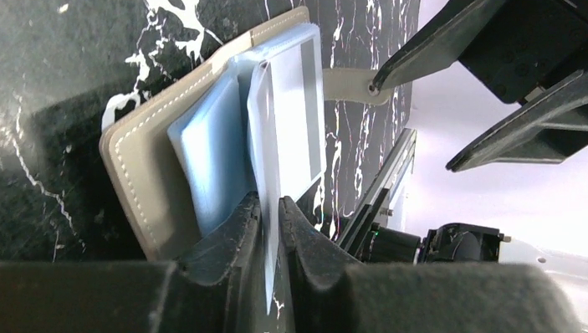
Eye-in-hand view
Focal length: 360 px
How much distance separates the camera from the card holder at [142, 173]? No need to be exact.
10 centimeters.
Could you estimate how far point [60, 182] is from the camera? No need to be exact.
10 centimeters.
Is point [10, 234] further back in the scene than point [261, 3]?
No.
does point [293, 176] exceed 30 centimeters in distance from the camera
No.
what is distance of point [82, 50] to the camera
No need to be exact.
10 centimeters.
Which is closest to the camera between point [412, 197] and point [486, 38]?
Point [486, 38].
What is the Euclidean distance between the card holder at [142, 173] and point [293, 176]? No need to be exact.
11 centimeters.
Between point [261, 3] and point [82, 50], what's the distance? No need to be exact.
10 centimeters.
